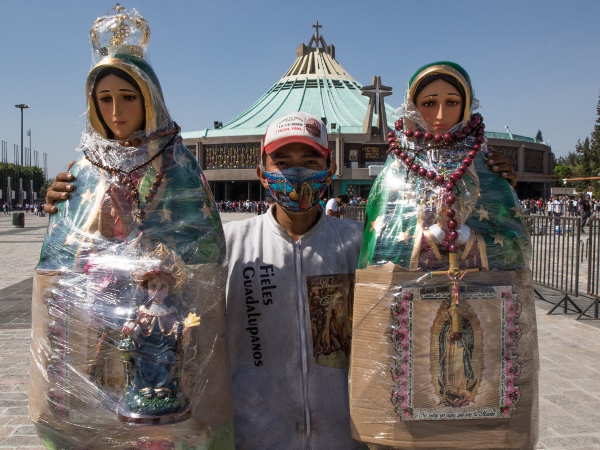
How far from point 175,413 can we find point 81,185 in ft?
3.84

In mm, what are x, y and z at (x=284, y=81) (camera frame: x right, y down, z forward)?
(-1751, -15968, 58163)

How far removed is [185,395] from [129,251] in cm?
69

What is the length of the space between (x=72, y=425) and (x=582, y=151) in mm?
68686

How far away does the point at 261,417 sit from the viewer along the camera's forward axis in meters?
2.61

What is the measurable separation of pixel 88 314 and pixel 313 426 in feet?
3.93

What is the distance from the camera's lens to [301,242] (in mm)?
2732

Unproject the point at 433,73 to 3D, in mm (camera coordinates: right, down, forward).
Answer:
(632, -715, 2457)

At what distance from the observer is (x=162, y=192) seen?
8.10ft

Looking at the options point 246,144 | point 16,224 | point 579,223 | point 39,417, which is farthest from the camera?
point 246,144

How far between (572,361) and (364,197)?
36.7 m

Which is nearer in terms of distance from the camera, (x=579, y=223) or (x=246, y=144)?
(x=579, y=223)

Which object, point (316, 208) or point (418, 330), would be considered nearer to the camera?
point (418, 330)

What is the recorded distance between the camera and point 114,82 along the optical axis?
8.26 feet

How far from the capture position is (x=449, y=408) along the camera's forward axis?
7.67 ft

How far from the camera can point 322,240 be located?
9.03 ft

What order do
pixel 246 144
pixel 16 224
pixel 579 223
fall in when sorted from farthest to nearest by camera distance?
pixel 246 144 > pixel 16 224 > pixel 579 223

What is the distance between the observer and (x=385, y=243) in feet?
7.93

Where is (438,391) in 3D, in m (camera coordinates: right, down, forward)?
(0.62, 0.75, 2.34)

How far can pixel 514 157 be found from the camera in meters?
48.3

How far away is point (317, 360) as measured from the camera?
2.62 meters

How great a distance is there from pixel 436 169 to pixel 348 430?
1.37 m

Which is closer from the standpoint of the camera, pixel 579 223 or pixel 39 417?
pixel 39 417
